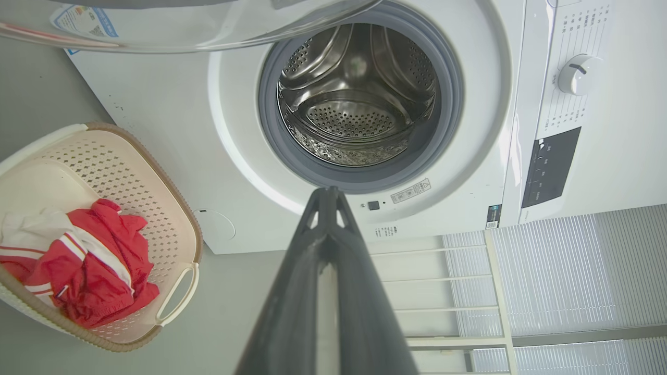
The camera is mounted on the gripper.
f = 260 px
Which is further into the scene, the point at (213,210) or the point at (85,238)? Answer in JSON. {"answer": "point at (213,210)"}
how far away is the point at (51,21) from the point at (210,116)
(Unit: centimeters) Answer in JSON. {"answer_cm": 29.6}
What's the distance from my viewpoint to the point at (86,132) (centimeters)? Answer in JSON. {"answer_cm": 34.0}
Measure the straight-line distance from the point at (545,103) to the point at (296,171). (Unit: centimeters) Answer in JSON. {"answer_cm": 44.6}
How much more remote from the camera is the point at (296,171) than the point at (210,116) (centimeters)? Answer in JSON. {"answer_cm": 7.0}
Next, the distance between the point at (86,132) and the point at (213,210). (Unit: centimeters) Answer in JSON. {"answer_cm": 30.1}
